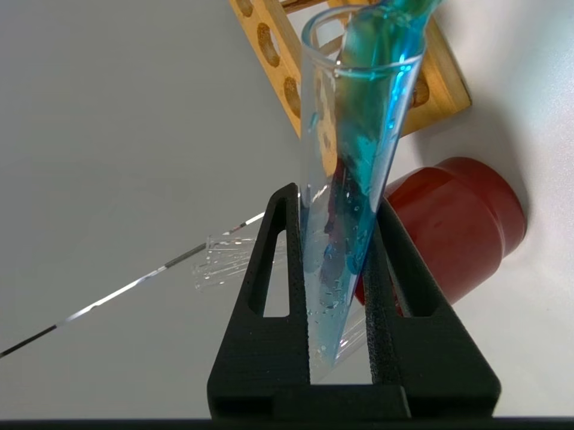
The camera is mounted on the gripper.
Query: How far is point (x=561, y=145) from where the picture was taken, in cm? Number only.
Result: 17.7
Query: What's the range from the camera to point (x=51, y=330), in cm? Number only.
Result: 35.7
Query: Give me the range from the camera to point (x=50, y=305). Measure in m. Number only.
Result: 0.358
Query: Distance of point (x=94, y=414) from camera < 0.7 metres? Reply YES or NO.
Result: YES
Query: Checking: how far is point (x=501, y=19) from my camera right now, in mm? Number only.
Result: 173
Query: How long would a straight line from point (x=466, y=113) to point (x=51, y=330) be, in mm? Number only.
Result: 385
